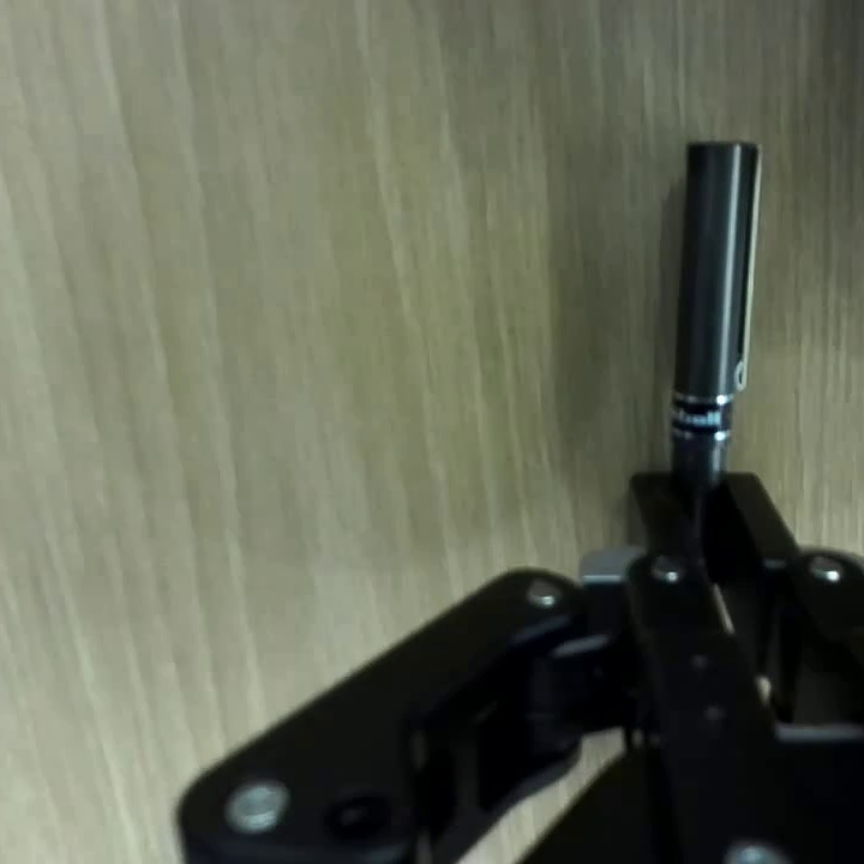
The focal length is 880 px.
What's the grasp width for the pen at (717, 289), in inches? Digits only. 0.5
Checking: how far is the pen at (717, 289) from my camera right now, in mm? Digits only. 143
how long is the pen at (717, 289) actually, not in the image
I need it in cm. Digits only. 6.3
